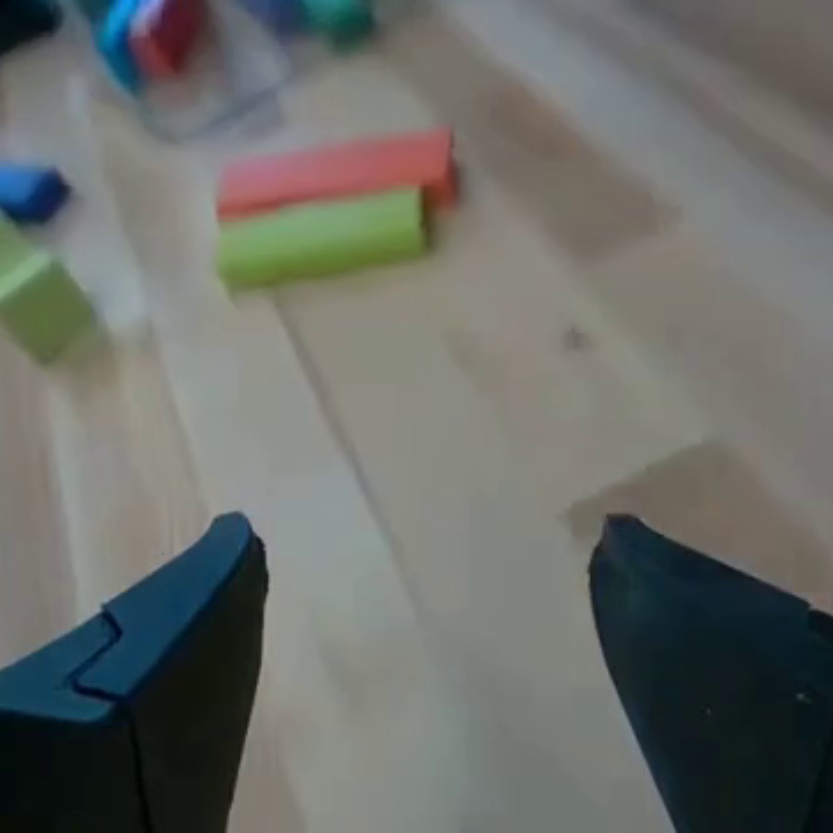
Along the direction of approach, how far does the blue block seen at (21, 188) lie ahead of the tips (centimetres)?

Roughly 24.4 centimetres ahead of the tips.

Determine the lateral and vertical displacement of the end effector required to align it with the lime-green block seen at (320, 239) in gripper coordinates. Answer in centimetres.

The gripper should go 2.4 centimetres left and 2.6 centimetres up.

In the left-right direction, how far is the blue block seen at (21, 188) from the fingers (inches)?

6.2 inches left.

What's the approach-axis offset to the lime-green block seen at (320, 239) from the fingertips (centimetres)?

Around 17.2 centimetres forward.

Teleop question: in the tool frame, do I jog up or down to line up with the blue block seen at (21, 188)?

For pointing at the blue block seen at (21, 188), the required vertical shift in the gripper's own frame is up.

